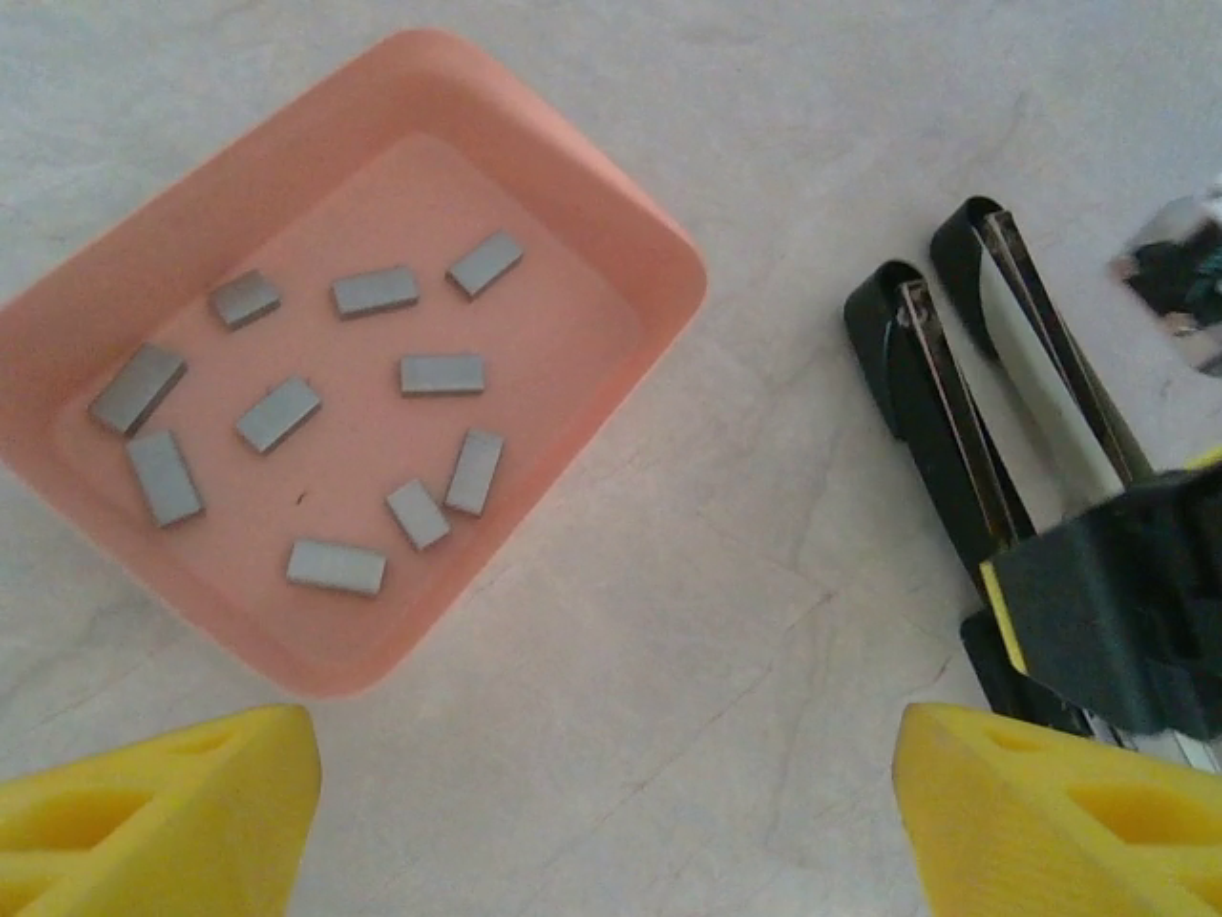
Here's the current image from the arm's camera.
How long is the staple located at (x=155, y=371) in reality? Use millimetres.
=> Maybe 28 millimeters.
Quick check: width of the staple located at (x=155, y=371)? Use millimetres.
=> Approximately 15 millimeters.
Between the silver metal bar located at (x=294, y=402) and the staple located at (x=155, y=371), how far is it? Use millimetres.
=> ~40 millimeters
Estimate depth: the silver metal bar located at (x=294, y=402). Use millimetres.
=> Roughly 232 millimeters.
